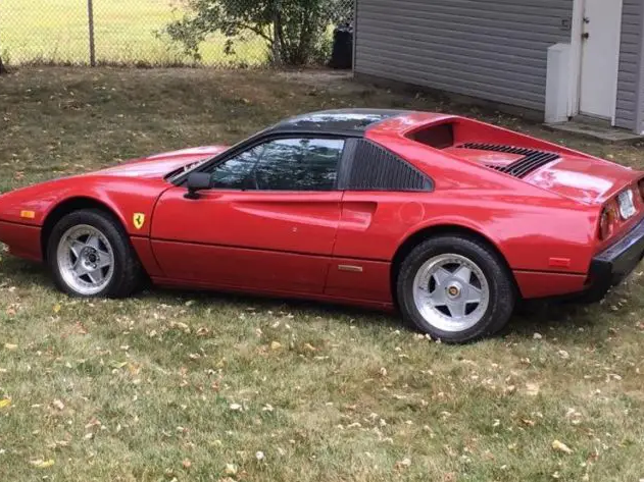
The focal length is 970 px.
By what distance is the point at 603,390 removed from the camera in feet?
16.3

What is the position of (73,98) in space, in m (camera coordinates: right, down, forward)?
(-3.60, -2.08, 14.16)

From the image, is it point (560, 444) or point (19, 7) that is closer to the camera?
point (560, 444)

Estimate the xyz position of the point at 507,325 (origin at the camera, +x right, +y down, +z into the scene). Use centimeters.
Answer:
(113, 51, 591)

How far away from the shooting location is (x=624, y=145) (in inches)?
462

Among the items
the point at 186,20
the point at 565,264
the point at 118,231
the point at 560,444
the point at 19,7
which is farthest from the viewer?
the point at 19,7

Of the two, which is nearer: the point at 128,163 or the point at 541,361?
the point at 541,361

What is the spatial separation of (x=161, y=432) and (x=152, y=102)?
10304 mm

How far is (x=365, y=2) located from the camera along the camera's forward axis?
16954 mm

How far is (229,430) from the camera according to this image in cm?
452

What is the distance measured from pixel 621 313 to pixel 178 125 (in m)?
8.12

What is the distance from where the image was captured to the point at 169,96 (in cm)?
1464

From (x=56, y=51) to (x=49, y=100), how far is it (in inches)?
182

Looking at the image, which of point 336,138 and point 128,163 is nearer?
point 336,138

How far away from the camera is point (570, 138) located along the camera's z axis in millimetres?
12189

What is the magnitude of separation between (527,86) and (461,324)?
8.81 meters

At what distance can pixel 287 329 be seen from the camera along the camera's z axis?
588 centimetres

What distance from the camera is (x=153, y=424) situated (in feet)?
15.1

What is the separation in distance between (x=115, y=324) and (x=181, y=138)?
6.68 meters

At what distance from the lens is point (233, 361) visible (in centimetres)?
538

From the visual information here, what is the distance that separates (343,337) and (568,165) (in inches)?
71.6

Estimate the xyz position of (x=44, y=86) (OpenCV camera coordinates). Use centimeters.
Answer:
(-420, -234, 1473)

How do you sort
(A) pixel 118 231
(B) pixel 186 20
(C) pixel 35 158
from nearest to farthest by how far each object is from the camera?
(A) pixel 118 231 → (C) pixel 35 158 → (B) pixel 186 20
